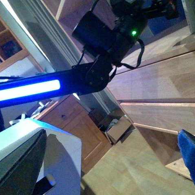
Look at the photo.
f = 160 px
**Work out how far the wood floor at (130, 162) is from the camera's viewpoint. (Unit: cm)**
140.0 centimeters.

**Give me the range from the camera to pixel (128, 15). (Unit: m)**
Maybe 0.328 meters.

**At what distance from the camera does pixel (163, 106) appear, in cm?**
It's 57.8 centimeters away.

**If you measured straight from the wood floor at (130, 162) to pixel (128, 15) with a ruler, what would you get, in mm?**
That's roughly 1322 millimeters.

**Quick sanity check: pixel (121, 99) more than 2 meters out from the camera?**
No

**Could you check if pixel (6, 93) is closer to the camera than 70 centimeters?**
Yes

